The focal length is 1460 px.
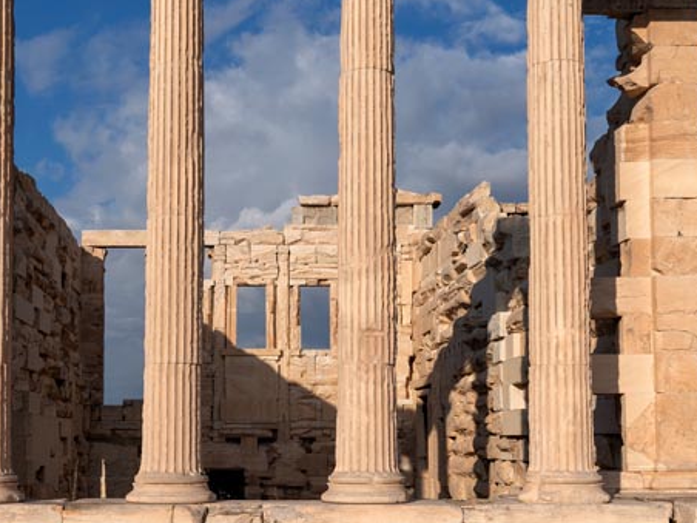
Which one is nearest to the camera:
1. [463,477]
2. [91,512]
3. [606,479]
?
[91,512]

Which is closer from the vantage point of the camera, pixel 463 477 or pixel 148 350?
pixel 148 350

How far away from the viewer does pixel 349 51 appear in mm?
17652

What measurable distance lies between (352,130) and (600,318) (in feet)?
17.4

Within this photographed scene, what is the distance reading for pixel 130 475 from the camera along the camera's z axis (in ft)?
122

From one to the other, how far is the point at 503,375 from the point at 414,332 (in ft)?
37.7

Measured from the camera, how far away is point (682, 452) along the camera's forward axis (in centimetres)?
2012

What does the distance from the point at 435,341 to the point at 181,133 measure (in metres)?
14.4

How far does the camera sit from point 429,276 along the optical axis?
32.4 m

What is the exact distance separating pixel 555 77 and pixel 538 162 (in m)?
1.04

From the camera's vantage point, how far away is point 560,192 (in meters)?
17.6

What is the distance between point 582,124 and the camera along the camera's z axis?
17706 mm

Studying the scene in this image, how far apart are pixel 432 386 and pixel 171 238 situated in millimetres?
14934

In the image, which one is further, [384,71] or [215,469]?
[215,469]

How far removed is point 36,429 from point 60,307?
173 inches

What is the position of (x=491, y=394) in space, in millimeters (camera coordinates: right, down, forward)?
(2354, 2184, 24600)

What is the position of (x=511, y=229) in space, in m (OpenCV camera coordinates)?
(2.58, -0.52, 23.40)

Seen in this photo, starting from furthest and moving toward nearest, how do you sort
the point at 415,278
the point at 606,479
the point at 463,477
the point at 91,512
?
the point at 415,278 > the point at 463,477 > the point at 606,479 > the point at 91,512

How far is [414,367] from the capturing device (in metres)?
34.3

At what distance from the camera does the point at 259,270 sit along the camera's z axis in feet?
131

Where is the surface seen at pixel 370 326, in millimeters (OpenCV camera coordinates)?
(261, 761, 17455)

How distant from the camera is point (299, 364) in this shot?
39079mm

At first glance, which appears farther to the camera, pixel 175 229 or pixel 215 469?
pixel 215 469
